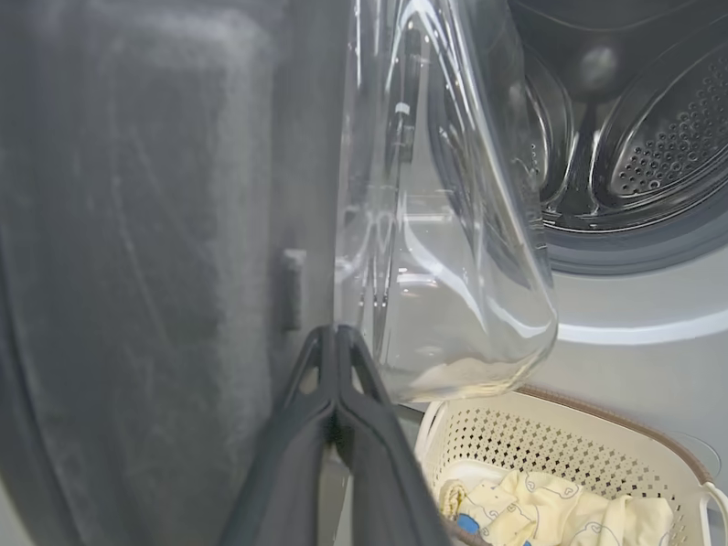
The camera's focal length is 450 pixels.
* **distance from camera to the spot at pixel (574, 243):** 0.488 m
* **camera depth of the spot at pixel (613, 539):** 0.455 m
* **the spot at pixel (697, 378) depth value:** 0.485 m
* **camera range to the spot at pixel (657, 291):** 0.474 m
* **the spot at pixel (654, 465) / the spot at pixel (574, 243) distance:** 0.269 m
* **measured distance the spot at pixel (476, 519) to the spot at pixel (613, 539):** 0.131 m
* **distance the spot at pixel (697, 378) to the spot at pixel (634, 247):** 0.158 m
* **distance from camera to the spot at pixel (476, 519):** 0.481 m
